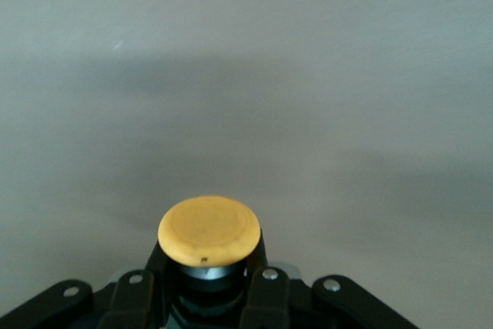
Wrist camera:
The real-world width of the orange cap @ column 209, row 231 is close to 4 cm.
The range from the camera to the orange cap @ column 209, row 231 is 13 cm.
